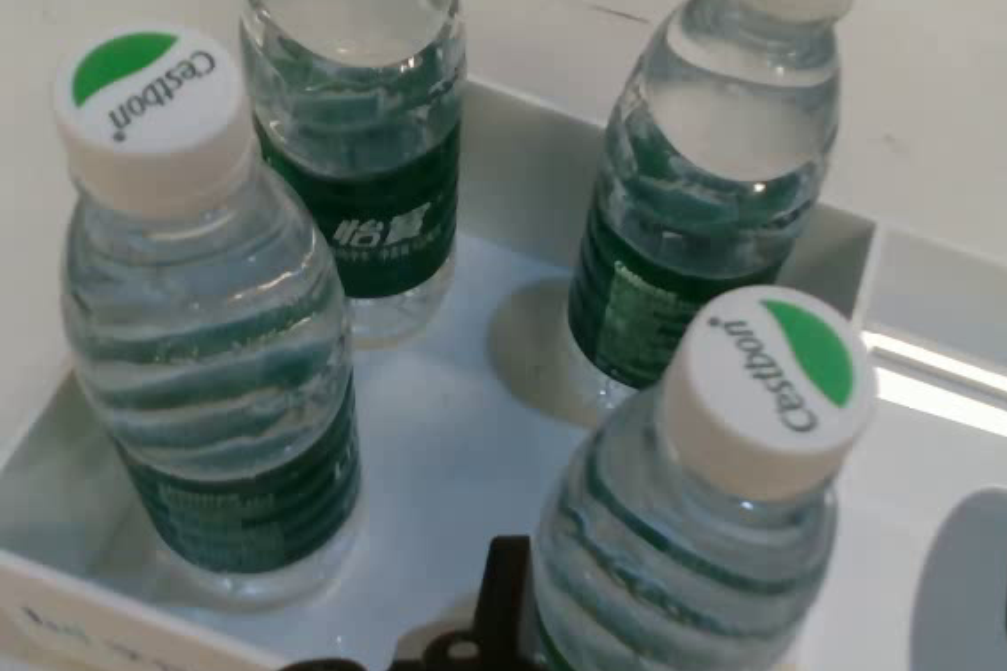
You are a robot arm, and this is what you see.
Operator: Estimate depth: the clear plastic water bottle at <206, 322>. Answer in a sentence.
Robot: Looking through the camera, the clear plastic water bottle at <206, 322> is about 8.2 inches away.
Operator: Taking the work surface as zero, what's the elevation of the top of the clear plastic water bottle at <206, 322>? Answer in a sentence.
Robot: The top of the clear plastic water bottle at <206, 322> is 7.5 inches above the work surface.
